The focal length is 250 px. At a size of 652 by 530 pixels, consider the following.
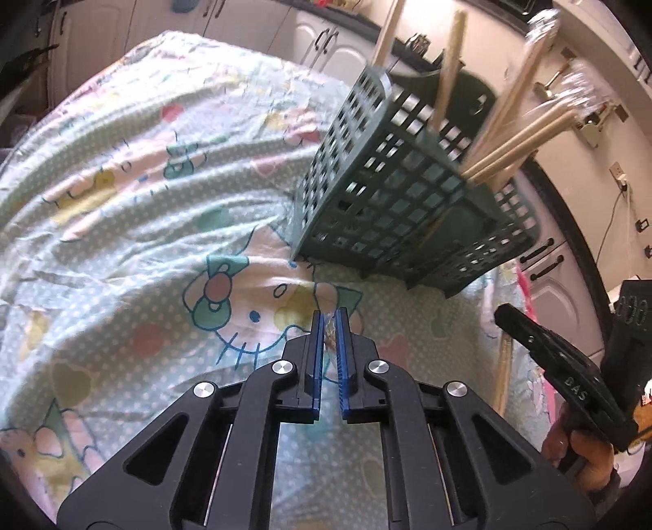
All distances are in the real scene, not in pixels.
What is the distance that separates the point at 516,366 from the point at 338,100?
49.1cm

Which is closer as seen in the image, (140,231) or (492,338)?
(140,231)

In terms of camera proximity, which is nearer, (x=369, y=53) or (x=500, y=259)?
(x=500, y=259)

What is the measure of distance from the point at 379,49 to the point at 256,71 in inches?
11.82

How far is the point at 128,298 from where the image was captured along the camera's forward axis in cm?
9.7

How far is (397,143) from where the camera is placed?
0.324 ft

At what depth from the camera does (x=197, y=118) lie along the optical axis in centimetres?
19.1

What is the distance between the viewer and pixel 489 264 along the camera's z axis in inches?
7.43

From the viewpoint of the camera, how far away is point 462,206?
0.132 metres

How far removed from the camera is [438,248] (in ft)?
0.564

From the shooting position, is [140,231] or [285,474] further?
[140,231]

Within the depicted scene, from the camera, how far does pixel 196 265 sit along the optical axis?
0.124m

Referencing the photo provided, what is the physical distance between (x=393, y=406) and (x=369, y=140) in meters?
0.098

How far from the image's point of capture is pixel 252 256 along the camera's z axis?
0.151 meters

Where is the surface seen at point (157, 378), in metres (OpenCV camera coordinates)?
(-0.080, 0.057, 0.090)

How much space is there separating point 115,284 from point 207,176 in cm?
10.1

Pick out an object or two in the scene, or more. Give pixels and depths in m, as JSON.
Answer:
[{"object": "cloth", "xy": [142, 203], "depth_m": 0.127}, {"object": "green slotted utensil basket", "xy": [390, 195], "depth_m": 0.126}]

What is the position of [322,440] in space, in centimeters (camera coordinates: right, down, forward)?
(-0.2, 9.9, 11.1)
